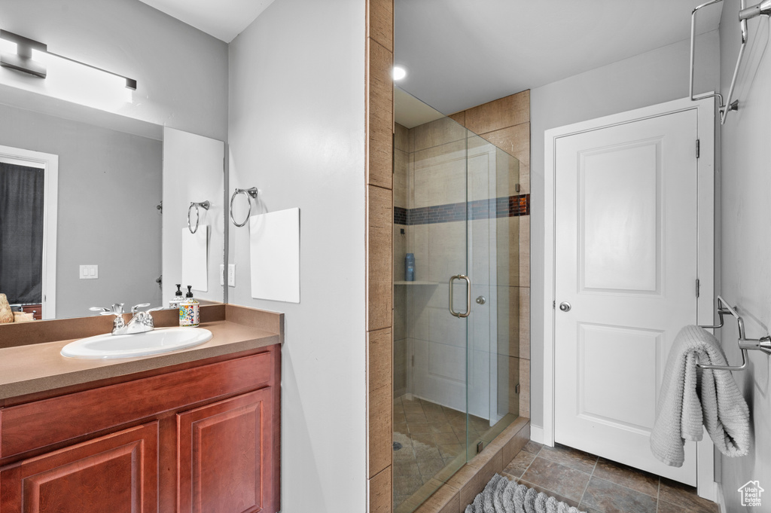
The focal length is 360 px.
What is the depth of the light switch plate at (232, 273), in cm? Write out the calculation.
Endpoints: (231, 263), (231, 287)
True size ≈ 12.9 cm
Apparent size = 287 - 263 = 24 px
Distance = focal length * true size / apparent size = 360 * 12.9 / 24 = 193.5 cm
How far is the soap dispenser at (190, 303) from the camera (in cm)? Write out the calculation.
Endpoints: (189, 285), (189, 326)
True size ≈ 20.2 cm
Apparent size = 326 - 285 = 41 px
Distance = focal length * true size / apparent size = 360 * 20.2 / 41 = 177.4 cm
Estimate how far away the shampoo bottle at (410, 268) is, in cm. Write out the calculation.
Endpoints: (409, 252), (409, 281)
True size ≈ 12.8 cm
Apparent size = 281 - 252 = 29 px
Distance = focal length * true size / apparent size = 360 * 12.8 / 29 = 158.9 cm
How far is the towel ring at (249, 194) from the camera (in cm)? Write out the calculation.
Endpoints: (253, 187), (238, 227)
True size ≈ 22.1 cm
Apparent size = sqrt((253 - 238)^2 + (227 - 187)^2) = 43 px
Distance = focal length * true size / apparent size = 360 * 22.1 / 43 = 185.0 cm
